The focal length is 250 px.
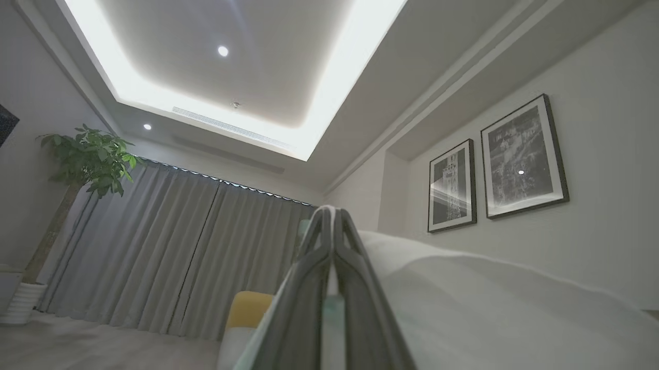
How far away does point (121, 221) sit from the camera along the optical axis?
9.826ft

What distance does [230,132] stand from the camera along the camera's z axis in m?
3.043

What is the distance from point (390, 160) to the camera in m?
2.346

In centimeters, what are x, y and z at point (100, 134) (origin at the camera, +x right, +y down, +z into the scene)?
(-230.9, -51.2, 249.4)

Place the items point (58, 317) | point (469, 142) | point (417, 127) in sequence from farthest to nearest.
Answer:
point (58, 317) > point (417, 127) > point (469, 142)

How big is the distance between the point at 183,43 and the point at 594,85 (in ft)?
9.056

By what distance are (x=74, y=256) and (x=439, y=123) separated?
401.8cm

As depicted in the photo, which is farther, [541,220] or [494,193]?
[494,193]

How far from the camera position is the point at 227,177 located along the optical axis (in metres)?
3.601

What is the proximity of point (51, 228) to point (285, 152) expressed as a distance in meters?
2.392

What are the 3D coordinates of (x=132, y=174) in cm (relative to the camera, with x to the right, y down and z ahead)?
(-254.3, -13.9, 321.6)

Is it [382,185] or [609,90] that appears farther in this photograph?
[382,185]

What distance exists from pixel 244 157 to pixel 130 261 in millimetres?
1849

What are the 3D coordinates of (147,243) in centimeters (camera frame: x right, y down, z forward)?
(-223.2, 71.2, 301.7)

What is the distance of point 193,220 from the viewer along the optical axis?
3.289 meters

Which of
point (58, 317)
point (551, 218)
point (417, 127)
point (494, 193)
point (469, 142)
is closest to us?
point (551, 218)

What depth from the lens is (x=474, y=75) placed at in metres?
1.540

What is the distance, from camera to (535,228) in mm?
1156

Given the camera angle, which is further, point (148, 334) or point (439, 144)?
point (148, 334)

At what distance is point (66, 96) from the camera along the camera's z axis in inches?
89.55

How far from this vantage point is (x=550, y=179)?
1.146 m

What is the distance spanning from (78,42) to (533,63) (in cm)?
334.0

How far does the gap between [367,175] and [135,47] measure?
2459 millimetres
